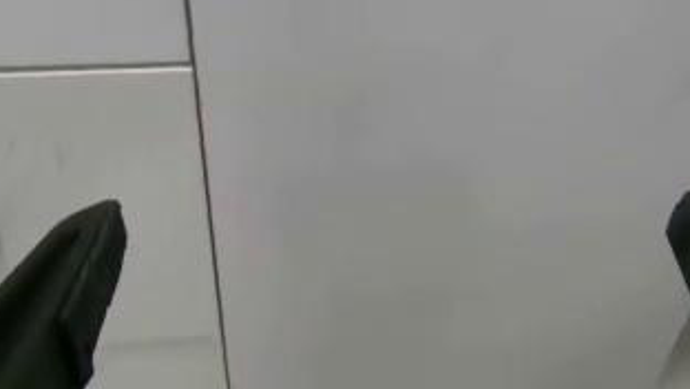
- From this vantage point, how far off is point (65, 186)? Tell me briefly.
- Roughly 44.1 cm.
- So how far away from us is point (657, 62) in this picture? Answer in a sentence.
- I'd say 44.5 cm.
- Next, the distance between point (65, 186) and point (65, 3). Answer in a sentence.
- I get 11.3 cm.
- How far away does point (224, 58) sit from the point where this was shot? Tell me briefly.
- Around 40.7 cm.
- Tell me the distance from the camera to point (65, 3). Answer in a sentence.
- It's about 38.1 cm away.
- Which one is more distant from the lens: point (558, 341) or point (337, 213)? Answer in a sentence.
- That's point (558, 341).
